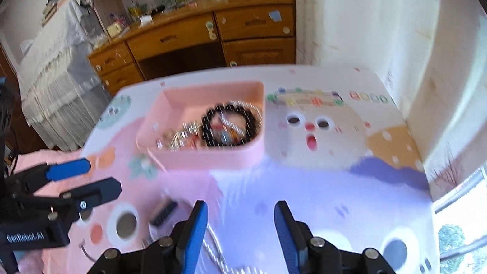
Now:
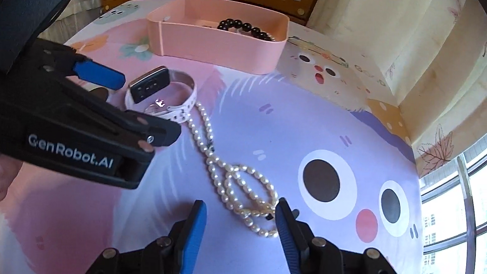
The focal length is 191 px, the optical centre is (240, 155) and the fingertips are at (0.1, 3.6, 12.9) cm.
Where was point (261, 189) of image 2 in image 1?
out of view
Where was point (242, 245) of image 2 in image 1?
out of view
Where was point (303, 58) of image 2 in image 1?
[292, 120]
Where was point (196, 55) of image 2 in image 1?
[192, 168]
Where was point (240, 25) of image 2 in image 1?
[223, 109]
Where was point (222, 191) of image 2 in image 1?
out of view
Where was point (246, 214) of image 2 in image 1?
out of view
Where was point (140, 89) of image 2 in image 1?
[158, 221]
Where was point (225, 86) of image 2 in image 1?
[223, 195]
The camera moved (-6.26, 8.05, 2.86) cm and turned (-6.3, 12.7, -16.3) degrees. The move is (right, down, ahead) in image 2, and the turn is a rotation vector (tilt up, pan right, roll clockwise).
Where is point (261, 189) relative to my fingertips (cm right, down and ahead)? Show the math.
Match in image 1: out of view, so can't triangulate
Depth by eye: about 14.4 cm
Right of the camera = (x - centre x) * depth / focal length = (261 - 240) * 14.4 / 191 = 1.6 cm
Down from the camera = (y - centre y) * depth / focal length = (189 - 155) * 14.4 / 191 = 2.6 cm
Offset = (right, down, depth) - fingertips = (1.6, 2.6, 14.4) - (0.1, 3.6, 12.9) = (1.5, -1.0, 1.5) cm
Between the fingers? no
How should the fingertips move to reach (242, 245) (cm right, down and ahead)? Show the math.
Match in image 1: out of view, so can't triangulate
Depth by eye: about 12.1 cm
Right of the camera: about 0.2 cm
Down from the camera: about 6.1 cm
Offset = (right, down, depth) - fingertips = (0.2, 6.1, 12.1) - (0.1, 3.6, 12.9) = (0.1, 2.5, -0.8) cm
Between the fingers? no
